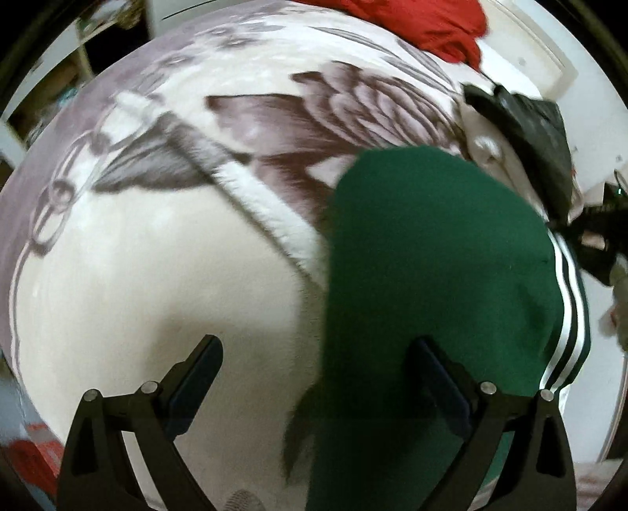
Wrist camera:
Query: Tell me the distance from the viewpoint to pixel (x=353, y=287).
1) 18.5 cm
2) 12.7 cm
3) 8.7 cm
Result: 2)
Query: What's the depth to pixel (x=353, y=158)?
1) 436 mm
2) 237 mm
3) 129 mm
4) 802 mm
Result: 2)
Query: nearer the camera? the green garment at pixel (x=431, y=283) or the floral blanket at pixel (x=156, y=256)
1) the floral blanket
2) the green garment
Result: 2)
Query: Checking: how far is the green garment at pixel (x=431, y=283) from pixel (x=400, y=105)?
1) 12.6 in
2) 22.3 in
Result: 1)
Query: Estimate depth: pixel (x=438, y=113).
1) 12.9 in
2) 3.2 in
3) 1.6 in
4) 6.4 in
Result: 1)
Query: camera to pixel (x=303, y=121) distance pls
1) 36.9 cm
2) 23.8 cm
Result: 2)
